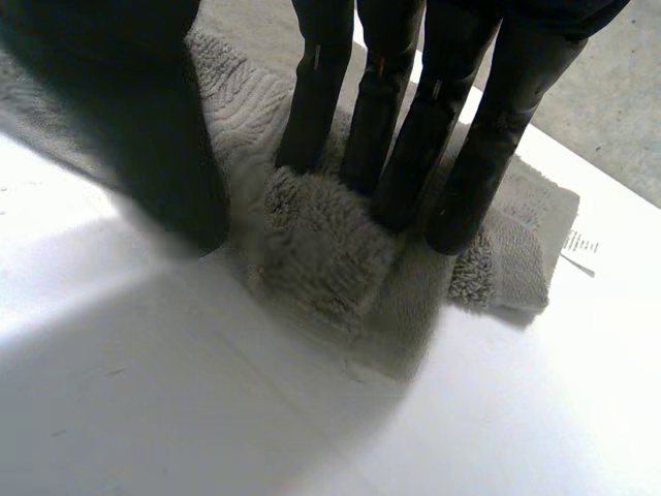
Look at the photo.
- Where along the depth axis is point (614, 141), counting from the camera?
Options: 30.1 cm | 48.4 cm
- 48.4 cm
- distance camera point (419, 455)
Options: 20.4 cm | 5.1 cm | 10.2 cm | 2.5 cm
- 10.2 cm
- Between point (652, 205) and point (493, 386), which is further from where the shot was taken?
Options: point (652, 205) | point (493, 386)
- point (652, 205)
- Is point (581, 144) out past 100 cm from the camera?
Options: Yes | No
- No
